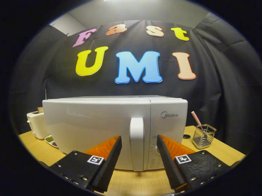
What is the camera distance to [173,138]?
0.14 metres

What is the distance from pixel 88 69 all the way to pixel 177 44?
85.7 cm

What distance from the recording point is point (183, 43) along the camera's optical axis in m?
0.61

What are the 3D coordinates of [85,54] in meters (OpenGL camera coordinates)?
(-0.449, 0.486, -0.687)

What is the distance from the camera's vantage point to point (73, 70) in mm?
684

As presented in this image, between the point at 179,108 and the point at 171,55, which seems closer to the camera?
the point at 179,108

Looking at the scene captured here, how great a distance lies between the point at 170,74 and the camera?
24.31 inches

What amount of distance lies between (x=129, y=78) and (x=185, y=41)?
0.77 metres

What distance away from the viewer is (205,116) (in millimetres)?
535

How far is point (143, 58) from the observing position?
2.105 ft

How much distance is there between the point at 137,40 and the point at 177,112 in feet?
2.68

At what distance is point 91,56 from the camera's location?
2.234ft

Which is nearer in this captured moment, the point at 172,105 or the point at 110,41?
the point at 172,105

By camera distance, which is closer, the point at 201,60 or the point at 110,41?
the point at 201,60

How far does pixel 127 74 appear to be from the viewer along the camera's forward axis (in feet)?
2.13

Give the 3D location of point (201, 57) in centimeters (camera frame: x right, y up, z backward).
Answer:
(64.3, 45.2, -55.8)

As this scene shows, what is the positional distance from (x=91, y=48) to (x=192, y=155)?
3.286 feet
